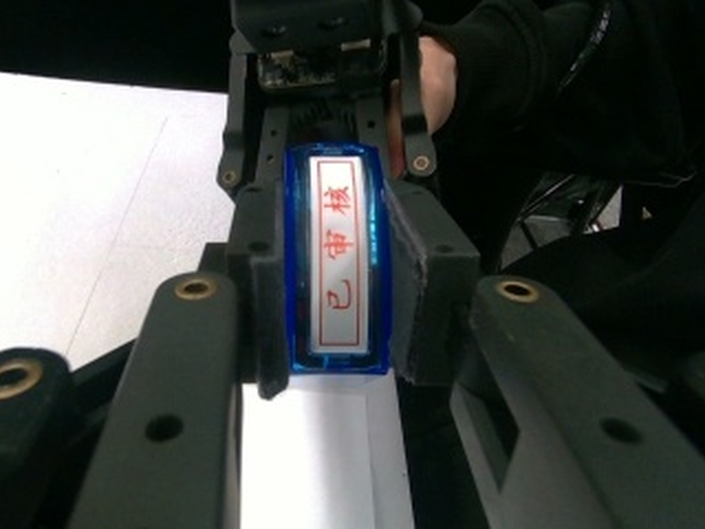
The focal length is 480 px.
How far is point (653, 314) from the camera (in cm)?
27.0
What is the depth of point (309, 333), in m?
0.115
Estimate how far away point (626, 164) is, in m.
0.348
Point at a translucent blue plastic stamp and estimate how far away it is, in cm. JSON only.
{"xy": [338, 263], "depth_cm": 11.4}
